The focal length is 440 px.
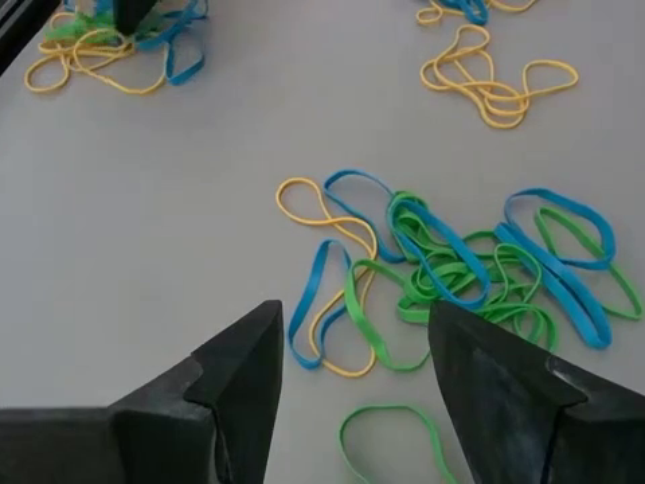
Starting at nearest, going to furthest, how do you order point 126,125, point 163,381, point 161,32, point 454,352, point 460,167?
point 163,381 < point 454,352 < point 460,167 < point 126,125 < point 161,32

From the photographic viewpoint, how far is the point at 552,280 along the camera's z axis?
0.240 meters

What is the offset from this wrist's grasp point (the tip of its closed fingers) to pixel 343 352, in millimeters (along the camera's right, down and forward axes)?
(3, 39, 122)

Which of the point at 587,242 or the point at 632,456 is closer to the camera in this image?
the point at 632,456

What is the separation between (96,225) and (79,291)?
4.5 cm

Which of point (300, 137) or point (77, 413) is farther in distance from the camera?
point (300, 137)

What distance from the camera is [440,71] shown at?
33.8 cm

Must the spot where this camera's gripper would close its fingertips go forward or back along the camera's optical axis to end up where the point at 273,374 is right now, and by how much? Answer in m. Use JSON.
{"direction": "back", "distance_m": 0.018}

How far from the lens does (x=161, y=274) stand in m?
0.256

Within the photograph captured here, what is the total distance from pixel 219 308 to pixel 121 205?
0.102 metres

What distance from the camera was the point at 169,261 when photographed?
26.1 cm

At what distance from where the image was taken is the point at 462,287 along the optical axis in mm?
235

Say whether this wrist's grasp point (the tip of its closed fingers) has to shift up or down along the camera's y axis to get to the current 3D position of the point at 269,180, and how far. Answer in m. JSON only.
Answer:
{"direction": "up", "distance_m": 0.061}

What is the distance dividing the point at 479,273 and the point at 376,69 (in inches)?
7.46

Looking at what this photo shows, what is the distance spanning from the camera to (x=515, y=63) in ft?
1.120

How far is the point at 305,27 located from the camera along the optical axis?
0.368 meters

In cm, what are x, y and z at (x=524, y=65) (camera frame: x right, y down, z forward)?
(15.7, -13.8, 34.0)

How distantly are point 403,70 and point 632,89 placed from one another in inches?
6.66

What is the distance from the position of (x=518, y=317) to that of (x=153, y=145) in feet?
0.850

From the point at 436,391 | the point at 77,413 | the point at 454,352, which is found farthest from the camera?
the point at 436,391

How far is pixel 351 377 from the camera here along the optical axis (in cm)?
22.4

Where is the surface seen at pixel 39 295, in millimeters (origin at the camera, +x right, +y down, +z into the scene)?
(-166, 31, 250)

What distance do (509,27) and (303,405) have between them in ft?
1.121

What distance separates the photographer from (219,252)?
10.37 inches

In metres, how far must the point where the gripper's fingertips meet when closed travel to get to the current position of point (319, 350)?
0.127

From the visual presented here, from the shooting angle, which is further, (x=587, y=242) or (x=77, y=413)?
(x=587, y=242)

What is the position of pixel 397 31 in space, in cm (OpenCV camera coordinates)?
(6.2, -17.5, 36.4)
